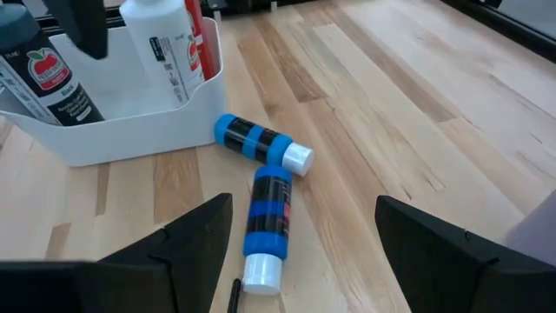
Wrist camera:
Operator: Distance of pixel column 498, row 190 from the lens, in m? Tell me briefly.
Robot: Around 0.259 m.
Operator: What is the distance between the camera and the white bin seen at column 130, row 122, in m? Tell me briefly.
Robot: Depth: 0.259 m.
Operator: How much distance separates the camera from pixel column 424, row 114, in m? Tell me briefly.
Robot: Its depth is about 0.330 m.
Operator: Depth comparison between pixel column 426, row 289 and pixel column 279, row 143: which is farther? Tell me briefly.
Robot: Pixel column 279, row 143.
